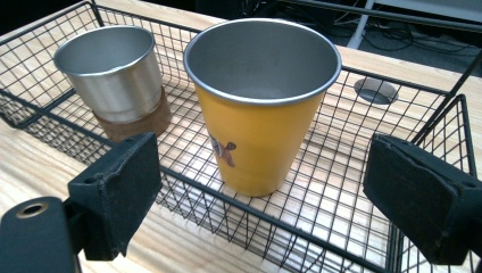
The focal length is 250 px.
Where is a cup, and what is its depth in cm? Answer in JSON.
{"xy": [263, 64], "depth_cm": 18.7}
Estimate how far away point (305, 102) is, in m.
0.116
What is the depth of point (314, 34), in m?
0.153
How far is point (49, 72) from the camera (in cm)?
32.6
